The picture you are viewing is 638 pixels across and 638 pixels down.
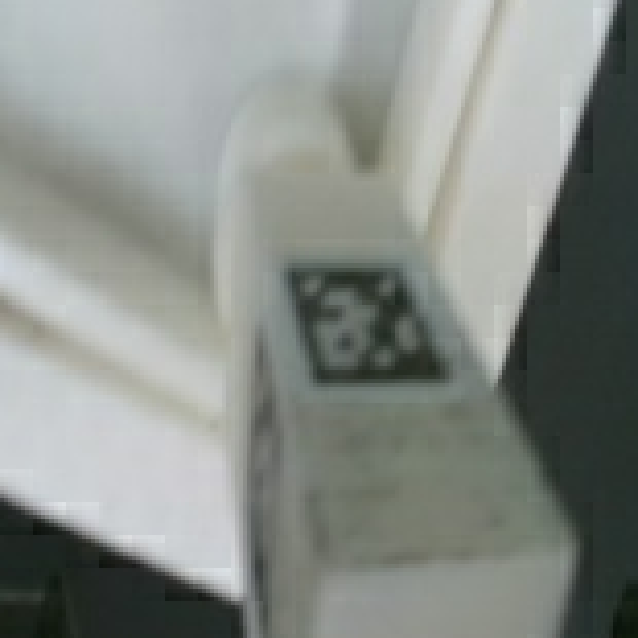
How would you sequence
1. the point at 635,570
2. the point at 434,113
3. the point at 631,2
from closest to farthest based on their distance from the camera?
1. the point at 434,113
2. the point at 631,2
3. the point at 635,570

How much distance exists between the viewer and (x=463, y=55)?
13.1cm

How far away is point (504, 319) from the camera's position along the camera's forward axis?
0.480 ft

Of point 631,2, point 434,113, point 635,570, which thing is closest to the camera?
point 434,113

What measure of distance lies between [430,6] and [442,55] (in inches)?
0.54

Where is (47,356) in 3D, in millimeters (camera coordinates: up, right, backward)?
(-4, -58, -137)

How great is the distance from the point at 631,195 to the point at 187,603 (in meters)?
0.140

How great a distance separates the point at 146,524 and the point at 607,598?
0.146 m

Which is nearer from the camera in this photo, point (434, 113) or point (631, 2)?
point (434, 113)

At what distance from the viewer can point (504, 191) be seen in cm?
13.8

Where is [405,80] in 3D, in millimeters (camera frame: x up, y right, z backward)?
(31, 20, -151)

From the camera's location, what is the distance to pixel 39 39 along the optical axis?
14.5cm

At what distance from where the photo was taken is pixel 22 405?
140 mm

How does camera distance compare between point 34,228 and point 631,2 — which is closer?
point 34,228

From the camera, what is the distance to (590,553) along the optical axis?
0.673 feet

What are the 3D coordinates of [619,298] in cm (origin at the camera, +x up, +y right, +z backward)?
(0.3, 8.3, -18.3)

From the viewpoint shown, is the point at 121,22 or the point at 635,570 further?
the point at 635,570

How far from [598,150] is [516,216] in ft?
0.149

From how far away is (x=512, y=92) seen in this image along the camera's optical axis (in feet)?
0.436

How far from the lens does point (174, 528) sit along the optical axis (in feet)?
0.510

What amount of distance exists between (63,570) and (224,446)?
6.8 cm

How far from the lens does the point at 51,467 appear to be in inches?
5.75

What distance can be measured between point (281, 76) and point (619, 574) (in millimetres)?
140
